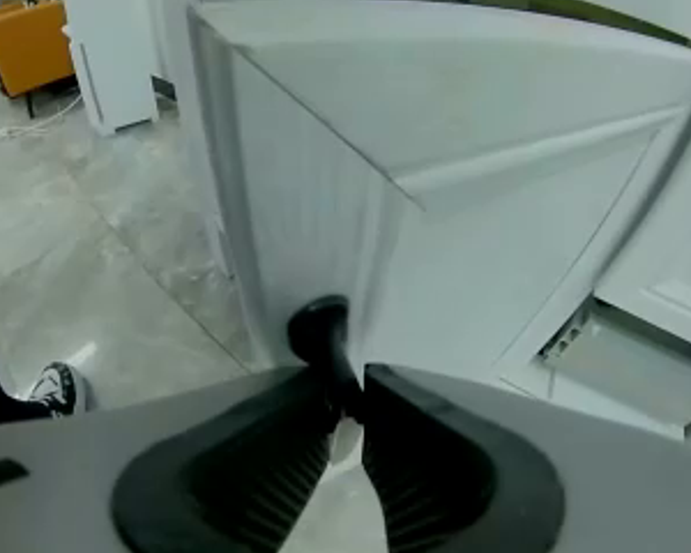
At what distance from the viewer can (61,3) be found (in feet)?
3.442

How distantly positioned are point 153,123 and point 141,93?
0.138m

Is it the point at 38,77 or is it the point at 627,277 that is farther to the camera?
the point at 38,77

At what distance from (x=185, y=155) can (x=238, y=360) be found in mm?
821

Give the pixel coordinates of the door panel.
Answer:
(374, 176)

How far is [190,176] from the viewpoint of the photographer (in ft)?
3.455

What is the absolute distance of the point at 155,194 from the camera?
991 millimetres

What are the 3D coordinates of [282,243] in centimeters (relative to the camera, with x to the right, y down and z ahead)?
(-1.8, -0.9, 9.8)

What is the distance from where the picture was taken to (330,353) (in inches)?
4.38

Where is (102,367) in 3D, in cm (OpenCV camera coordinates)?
(-50.4, 21.0, 65.7)

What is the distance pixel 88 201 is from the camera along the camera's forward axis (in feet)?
3.146

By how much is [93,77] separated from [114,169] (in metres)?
0.422

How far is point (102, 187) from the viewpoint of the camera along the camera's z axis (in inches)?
39.57

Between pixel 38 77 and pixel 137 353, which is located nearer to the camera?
pixel 137 353

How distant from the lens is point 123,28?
0.984m

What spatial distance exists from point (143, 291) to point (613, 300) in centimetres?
87.9

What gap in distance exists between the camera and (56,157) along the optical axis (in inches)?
43.63
